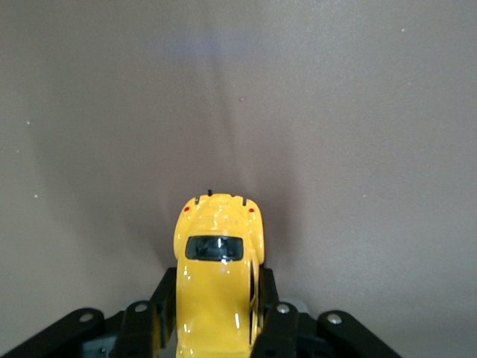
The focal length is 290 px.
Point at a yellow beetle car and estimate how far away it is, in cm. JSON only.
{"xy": [219, 247], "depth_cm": 13.2}
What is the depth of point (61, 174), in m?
0.163
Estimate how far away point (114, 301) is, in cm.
17.0
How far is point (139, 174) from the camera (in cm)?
15.9
